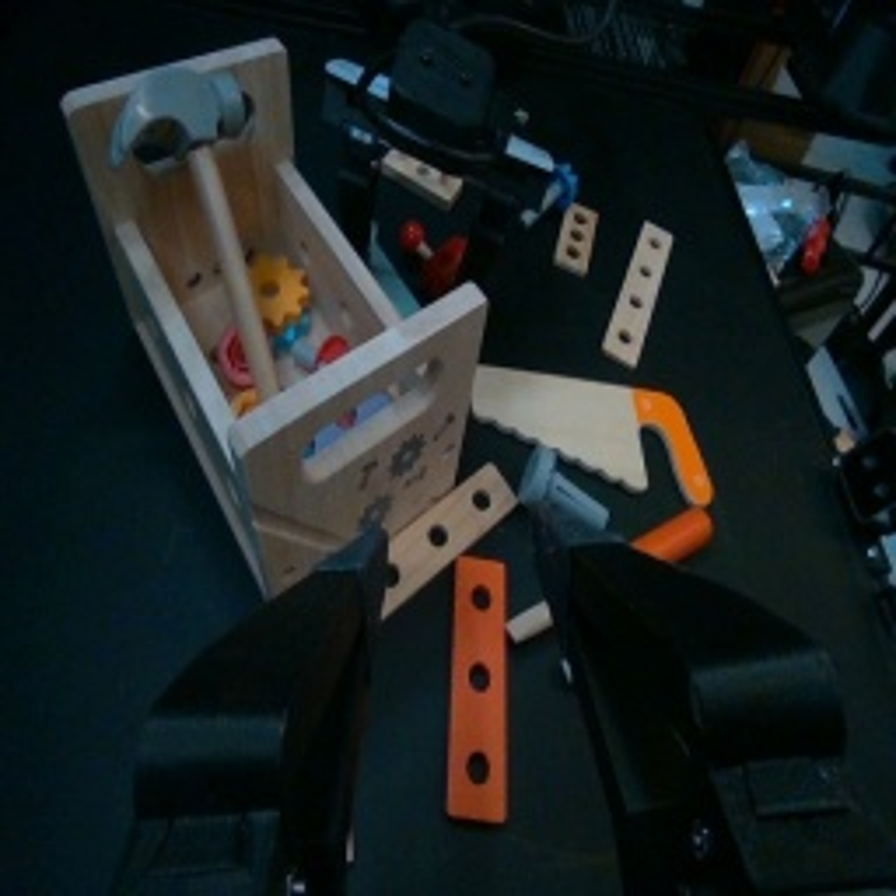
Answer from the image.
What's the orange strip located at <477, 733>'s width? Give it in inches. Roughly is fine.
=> about 1 inch
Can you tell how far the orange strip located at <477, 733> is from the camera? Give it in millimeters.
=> about 288 millimeters
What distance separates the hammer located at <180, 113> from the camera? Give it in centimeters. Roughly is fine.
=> about 28 centimeters
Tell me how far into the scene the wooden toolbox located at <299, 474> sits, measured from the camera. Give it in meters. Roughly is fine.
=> about 0.23 meters
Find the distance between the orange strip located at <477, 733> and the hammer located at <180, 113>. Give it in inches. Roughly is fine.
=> about 11 inches
